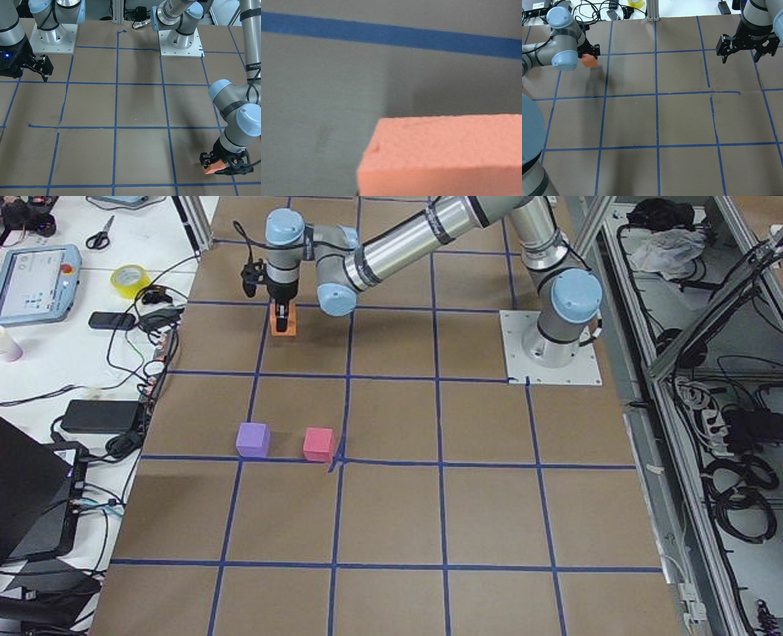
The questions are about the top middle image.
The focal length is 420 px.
Of pixel <420, 6> and pixel <460, 119>, which lies nearer to the camera?
Pixel <460, 119>.

Check whether the distance from the camera to pixel <466, 82> exceeds 40 cm.
No.

how far away is pixel <466, 82> from pixel <454, 68>
~0.9 cm.

How far does pixel <265, 179> lie from the point of view of this shot?
~21.4 cm.

Tell me the distance from the camera to pixel <454, 68>.
~20.1 cm.

Which is nearer to the camera, would you say: pixel <437, 41> or pixel <514, 116>?
Pixel <514, 116>.

